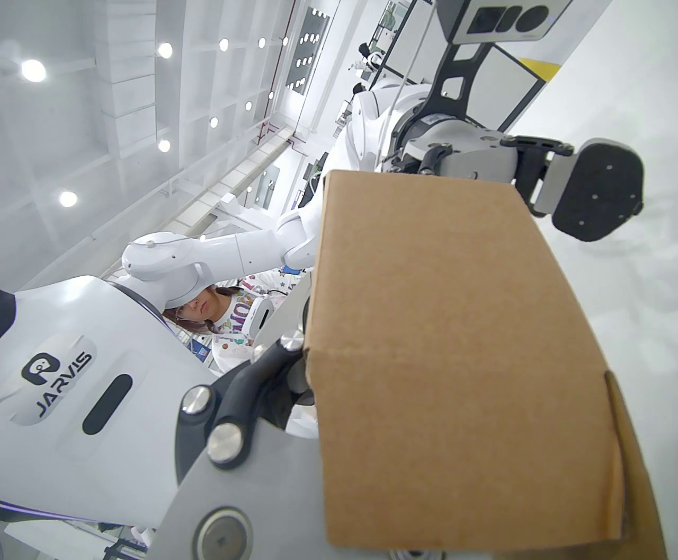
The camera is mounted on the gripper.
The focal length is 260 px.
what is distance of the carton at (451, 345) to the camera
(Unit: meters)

0.06 m

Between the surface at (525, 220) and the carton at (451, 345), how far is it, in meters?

0.07 m

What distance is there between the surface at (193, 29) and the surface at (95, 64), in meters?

1.69 m

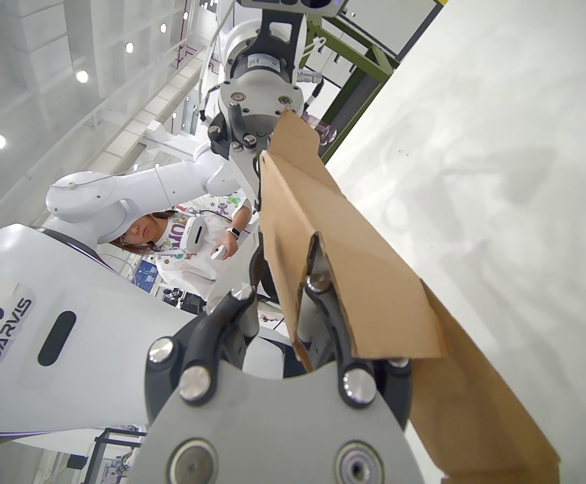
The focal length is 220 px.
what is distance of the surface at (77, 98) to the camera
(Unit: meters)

3.83 m

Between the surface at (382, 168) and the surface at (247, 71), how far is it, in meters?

0.29 m

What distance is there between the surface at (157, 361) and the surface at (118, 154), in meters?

6.37 m

